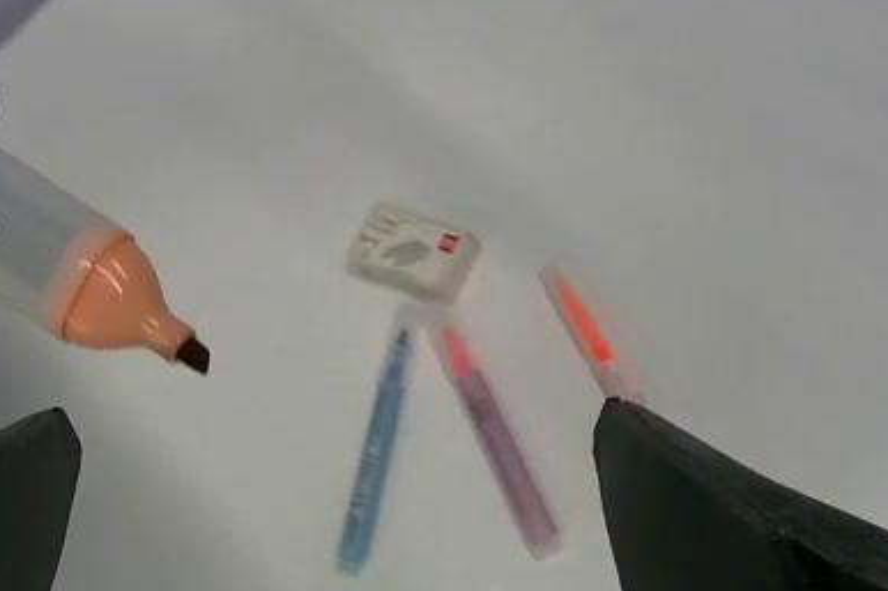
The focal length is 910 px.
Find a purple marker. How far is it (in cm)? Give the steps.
Pixel: (516, 481)
Opposite edges: (439, 325), (550, 552)
Size in the image = sqrt((550 - 439)**2 + (552 - 325)**2) = 253 px
Physical size ~ 10.7 cm
Depth = focal length * physical size / size in the image = 910 * 10.7 / 253 = 38.5 cm
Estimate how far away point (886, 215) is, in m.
0.351
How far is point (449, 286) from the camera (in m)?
0.398
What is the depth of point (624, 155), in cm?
40.4
